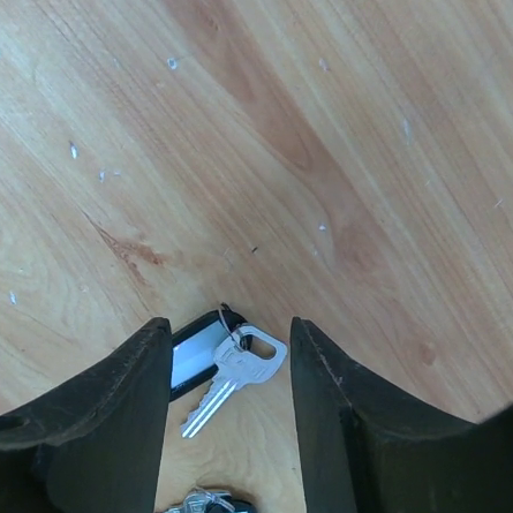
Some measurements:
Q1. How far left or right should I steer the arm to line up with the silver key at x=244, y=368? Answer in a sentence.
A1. The lateral shift required before the jaws line up with the silver key at x=244, y=368 is 11 millimeters to the right.

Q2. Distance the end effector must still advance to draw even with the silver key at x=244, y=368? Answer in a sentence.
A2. Counting only the direction the gripper points, the silver key at x=244, y=368 is ahead of the jaw tips by 5 millimeters.

